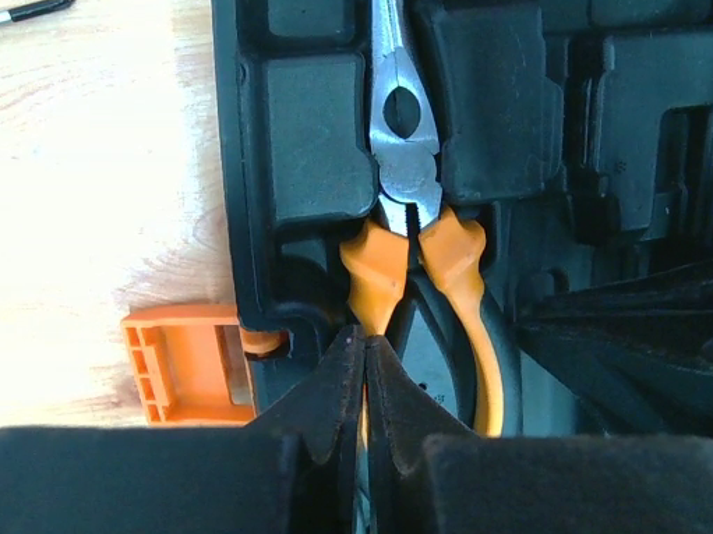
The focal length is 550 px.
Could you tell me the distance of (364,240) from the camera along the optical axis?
0.474 ft

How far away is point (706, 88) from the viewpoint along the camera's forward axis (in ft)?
0.478

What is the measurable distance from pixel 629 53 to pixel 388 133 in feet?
0.218

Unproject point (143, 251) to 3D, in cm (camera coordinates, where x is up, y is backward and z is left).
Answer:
(0.4, -15.6, 6.1)

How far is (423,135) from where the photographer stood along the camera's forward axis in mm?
140

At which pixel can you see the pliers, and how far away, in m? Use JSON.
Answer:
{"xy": [399, 162], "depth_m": 0.140}

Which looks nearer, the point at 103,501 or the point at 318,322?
the point at 103,501

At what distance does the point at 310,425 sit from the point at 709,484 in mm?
59

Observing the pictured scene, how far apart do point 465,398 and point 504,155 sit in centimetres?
7.6

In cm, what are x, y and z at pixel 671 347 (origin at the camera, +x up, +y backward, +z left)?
(-1.8, -11.6, -6.9)

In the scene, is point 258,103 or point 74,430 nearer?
point 74,430

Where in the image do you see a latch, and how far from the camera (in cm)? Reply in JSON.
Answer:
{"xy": [183, 363], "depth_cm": 16.6}

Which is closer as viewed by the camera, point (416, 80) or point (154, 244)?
point (416, 80)

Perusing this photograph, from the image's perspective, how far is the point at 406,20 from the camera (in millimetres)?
133

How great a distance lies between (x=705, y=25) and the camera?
144mm

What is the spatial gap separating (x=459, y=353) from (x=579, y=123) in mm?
74

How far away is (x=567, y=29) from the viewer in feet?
0.495

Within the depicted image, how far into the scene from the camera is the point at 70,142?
0.144 m

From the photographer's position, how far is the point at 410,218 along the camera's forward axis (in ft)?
0.481
